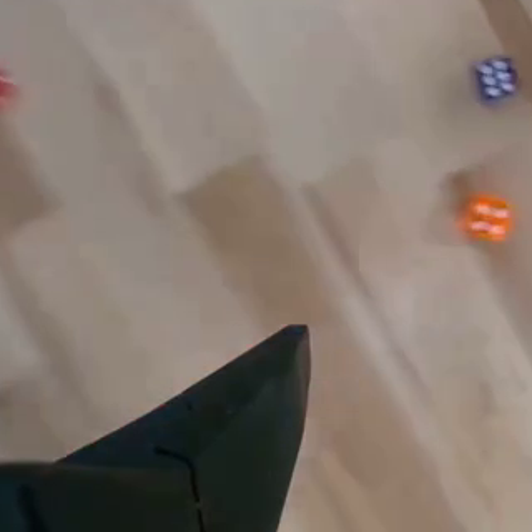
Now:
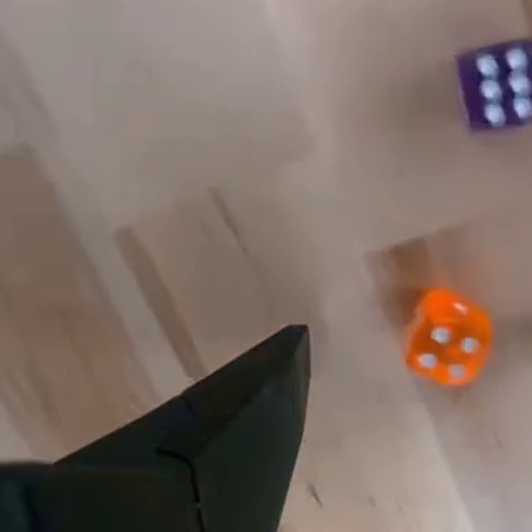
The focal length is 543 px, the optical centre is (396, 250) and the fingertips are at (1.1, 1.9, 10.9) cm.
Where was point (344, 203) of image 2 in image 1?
[422, 154]
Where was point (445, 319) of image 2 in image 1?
[485, 207]
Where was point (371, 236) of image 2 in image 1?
[439, 171]
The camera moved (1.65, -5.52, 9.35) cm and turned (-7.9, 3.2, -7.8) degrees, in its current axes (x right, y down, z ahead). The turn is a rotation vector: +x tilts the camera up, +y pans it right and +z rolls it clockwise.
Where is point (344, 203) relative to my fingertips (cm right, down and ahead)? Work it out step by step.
In image 1: (422, 154)
Lens distortion: small
Without the rotation = (422, 154) rotated by (7.9, -3.2, 7.8) degrees = (410, 77)
Shift in y = 77 − 203 = -126 px
Pixels from centre = 77 − 250 = -173 px
Depth = (focal length × move down − pixels from centre × move ahead) ÷ shift = (543 × (-5.52) − (-173) × 9.35) ÷ (-126) = (-2997.36 − (-1617.55)) ÷ (-126) = -1379.81 ÷ (-126) = 11.0 cm
Right of the camera = (x − centre x) × depth ÷ focal length = (344 − 396) × 11.0 ÷ 543 = -1.1 cm
Down from the camera = (y − centre y) × depth ÷ focal length = (203 − 250) × 11.0 ÷ 543 = -1.0 cm
From the fingertips = (right, down, depth) − fingertips = (-1.1, -1.0, 11.0) − (1.1, 1.9, 10.9) = (-2.2, -2.9, 0.1) cm
Would the fingertips close on that exact spot? no
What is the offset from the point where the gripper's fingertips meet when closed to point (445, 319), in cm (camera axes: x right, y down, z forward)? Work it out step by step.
In image 1: (485, 207)
Lens distortion: small
Without the rotation = (485, 207) rotated by (7.9, -3.2, 7.8) degrees = (466, 142)
Shift in y = 142 − 319 = -177 px
Pixels from centre = 142 − 250 = -108 px
Depth = (focal length × move down − pixels from centre × move ahead) ÷ shift = (543 × (-5.52) − (-108) × 9.35) ÷ (-177) = (-2997.36 − (-1009.8)) ÷ (-177) = -1987.56 ÷ (-177) = 11.2 cm
Right of the camera = (x − centre x) × depth ÷ focal length = (445 − 396) × 11.2 ÷ 543 = 1.0 cm
Down from the camera = (y − centre y) × depth ÷ focal length = (319 − 250) × 11.2 ÷ 543 = 1.4 cm
From the fingertips = (right, down, depth) − fingertips = (1.0, 1.4, 11.2) − (1.1, 1.9, 10.9) = (-0.1, -0.5, 0.3) cm
Would the fingertips close on that exact spot? yes
